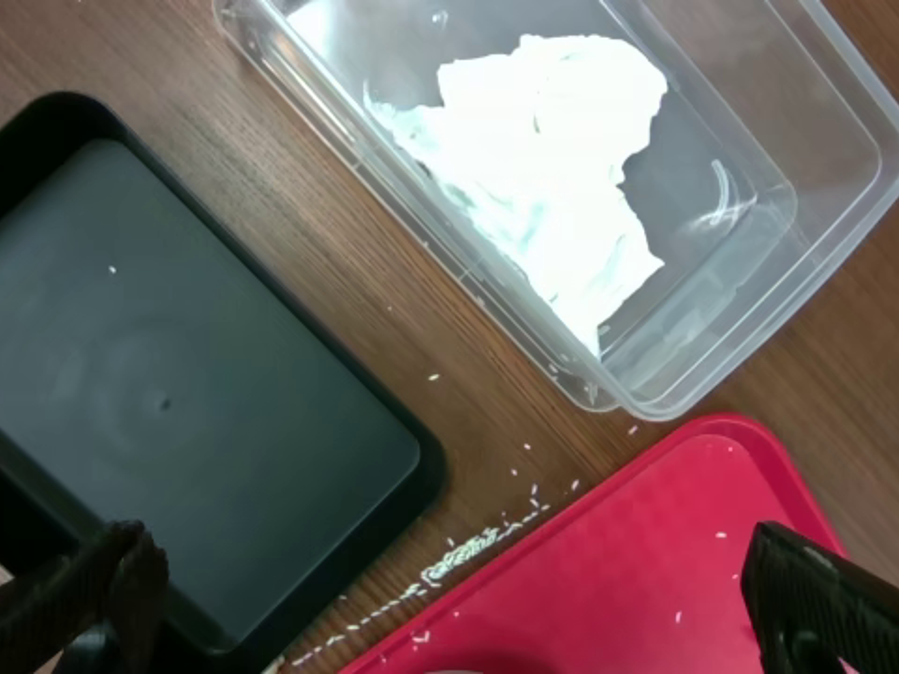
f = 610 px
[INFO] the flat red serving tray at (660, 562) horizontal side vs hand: right
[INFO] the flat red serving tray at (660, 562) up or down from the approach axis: down
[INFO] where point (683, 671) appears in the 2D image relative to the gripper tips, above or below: below
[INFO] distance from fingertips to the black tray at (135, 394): 283 mm
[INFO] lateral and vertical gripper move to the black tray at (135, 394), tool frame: left 170 mm / down 96 mm
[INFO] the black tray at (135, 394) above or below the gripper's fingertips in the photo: above
